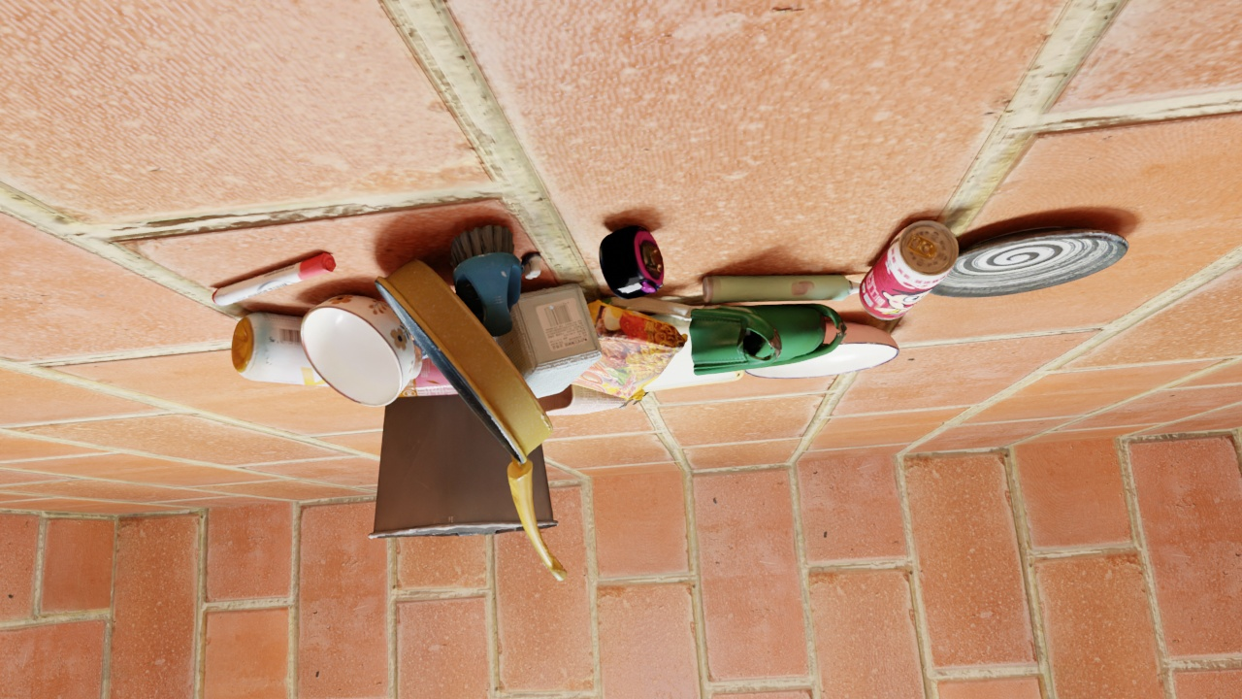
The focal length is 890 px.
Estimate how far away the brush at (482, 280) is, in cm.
73.1
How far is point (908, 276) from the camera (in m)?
0.768
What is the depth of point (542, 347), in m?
0.822
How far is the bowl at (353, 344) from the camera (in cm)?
85.3
